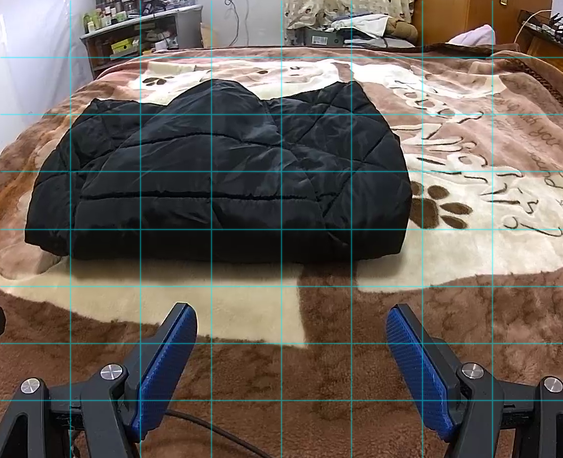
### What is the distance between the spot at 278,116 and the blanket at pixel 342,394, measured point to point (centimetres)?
33.1 centimeters

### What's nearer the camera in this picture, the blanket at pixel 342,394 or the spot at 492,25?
The blanket at pixel 342,394

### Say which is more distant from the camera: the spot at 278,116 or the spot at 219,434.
The spot at 278,116

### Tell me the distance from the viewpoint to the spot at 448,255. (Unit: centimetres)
35.6 centimeters

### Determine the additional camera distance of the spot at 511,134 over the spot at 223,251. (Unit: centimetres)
26.6 centimeters

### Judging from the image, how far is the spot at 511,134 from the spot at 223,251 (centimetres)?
74.0 centimeters

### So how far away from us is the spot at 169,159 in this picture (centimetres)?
32.5 centimeters

